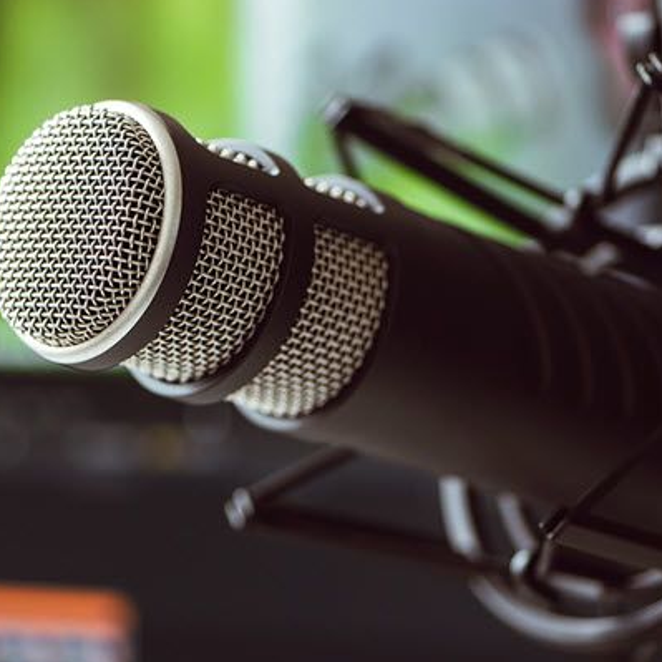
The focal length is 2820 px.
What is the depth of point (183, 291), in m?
0.529
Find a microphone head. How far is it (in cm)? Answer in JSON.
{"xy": [128, 244], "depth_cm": 52.5}
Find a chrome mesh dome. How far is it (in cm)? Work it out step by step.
Pixel: (75, 226)
Edges: (38, 342), (111, 110)
Span in the image = sqrt((111 - 38)**2 + (342 - 110)**2) = 243 px
True span ~ 4.6 cm
Depth = focal length * true span / span in the image = 2820 * 4.6 / 243 = 53.4 cm
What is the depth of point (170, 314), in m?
0.529
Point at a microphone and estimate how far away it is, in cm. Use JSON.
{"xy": [397, 334], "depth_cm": 57.6}
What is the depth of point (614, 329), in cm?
62.0
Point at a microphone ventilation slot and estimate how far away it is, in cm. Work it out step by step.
Pixel: (324, 331)
Edges: (277, 417), (372, 243)
Span in the image = sqrt((372 - 277)**2 + (417 - 243)**2) = 198 px
True span ~ 4.0 cm
Depth = focal length * true span / span in the image = 2820 * 4.0 / 198 = 57.0 cm
